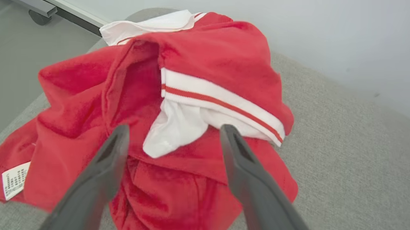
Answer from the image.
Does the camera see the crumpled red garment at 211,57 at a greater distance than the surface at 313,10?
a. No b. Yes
a.
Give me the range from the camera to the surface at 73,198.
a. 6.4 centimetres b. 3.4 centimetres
a.
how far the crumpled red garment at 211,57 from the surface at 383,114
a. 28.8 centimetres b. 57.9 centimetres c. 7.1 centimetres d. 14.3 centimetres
a.
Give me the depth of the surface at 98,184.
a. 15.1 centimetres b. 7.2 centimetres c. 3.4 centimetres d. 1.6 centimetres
b.
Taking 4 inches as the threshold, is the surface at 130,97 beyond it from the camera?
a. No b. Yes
b.
